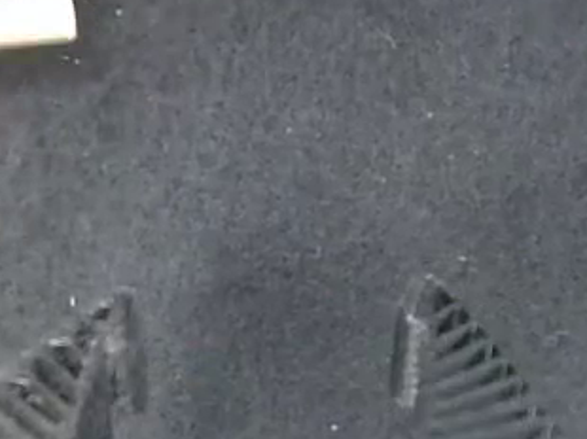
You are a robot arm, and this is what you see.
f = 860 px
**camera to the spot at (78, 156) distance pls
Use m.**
0.141 m.

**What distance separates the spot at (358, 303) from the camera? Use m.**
0.152 m.

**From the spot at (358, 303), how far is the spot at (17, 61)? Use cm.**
7.1 cm.

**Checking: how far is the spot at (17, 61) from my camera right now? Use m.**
0.138 m.

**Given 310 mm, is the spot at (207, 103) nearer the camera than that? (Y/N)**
Y.

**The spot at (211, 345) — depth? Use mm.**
149 mm.

